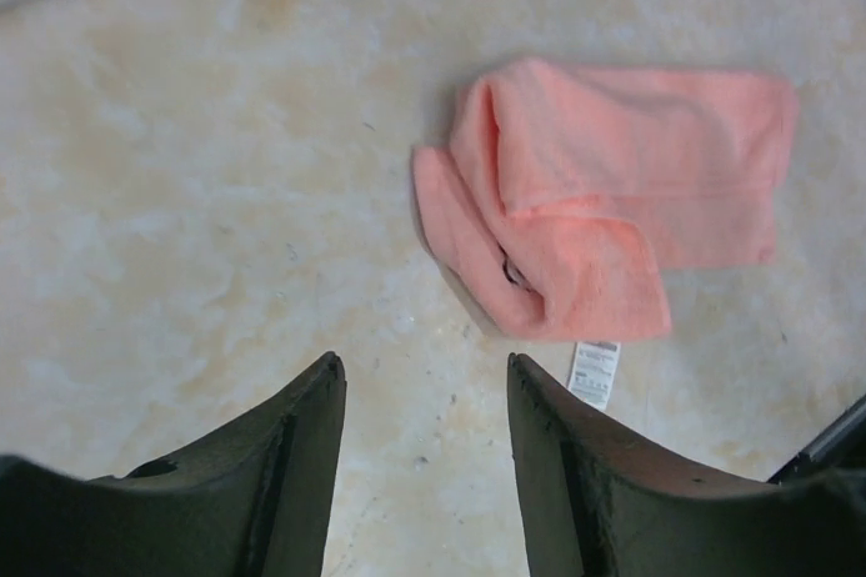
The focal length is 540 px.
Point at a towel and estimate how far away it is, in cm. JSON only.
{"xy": [597, 184], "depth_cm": 34.9}
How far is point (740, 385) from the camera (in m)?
0.412
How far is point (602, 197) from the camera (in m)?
0.349
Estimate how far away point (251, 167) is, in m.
0.307
